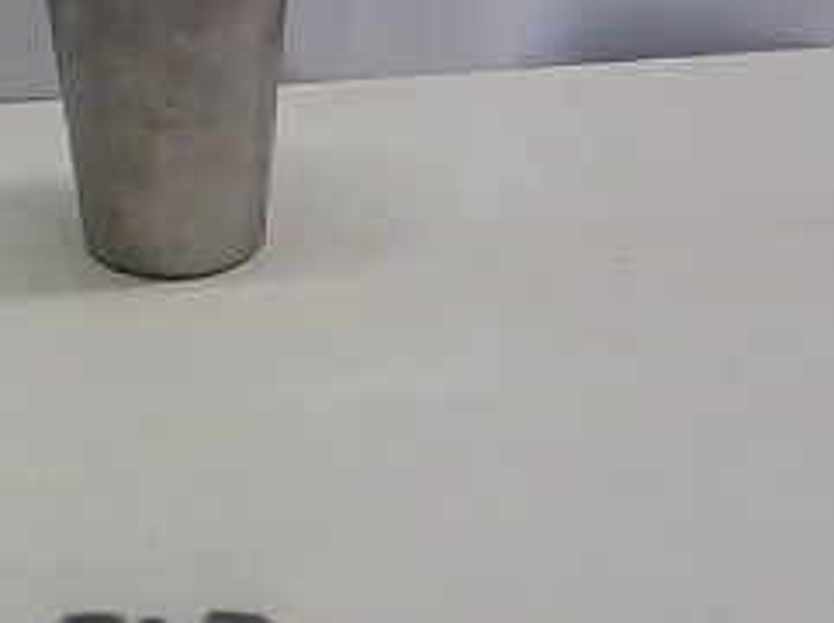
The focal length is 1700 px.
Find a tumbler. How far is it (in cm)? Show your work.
Position in the image: (167, 12)
Edges: (50, 22), (285, 22)
Size in pixels = 285 − 50 = 235 px
True size ≈ 7.1 cm
Depth = focal length × true size / size in pixels = 1700 × 7.1 / 235 = 51.4 cm
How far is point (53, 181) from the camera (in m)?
0.616
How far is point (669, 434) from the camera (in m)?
0.468
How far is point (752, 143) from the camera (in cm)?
62.6
